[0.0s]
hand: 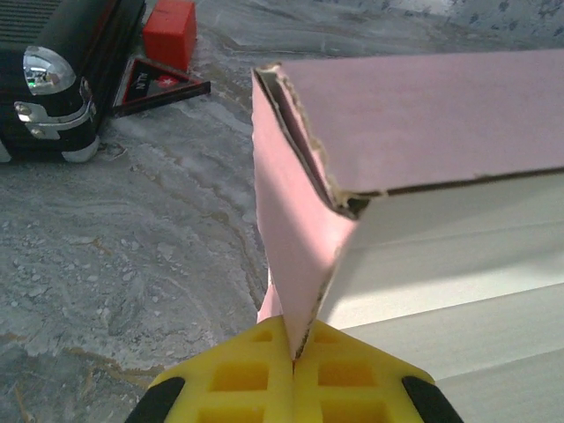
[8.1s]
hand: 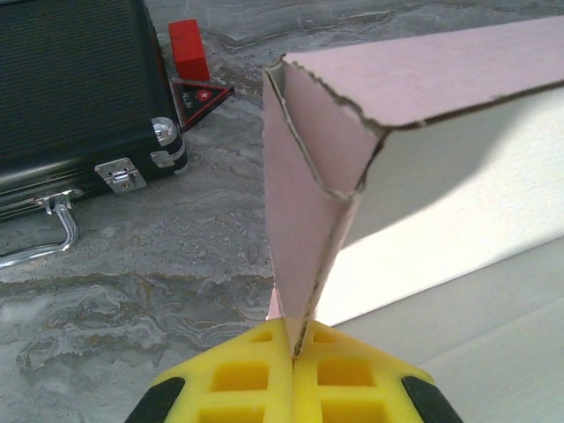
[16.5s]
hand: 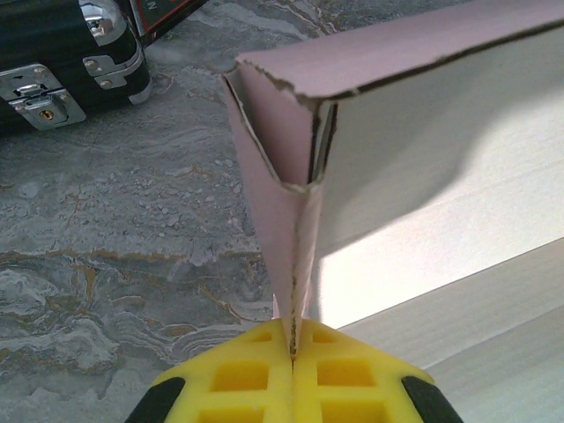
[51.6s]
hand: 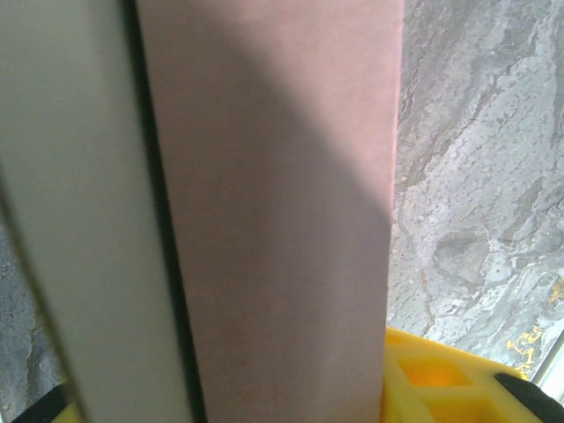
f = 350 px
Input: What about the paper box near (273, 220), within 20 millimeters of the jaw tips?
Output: nope
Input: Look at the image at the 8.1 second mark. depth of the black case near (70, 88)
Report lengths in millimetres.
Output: 269 millimeters
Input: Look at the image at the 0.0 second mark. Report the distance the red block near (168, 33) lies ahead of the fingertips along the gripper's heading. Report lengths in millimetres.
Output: 211 millimeters
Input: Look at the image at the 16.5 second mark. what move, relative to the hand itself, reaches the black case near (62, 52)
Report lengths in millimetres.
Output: left: 104 millimeters, then up: 70 millimeters, then forward: 101 millimeters
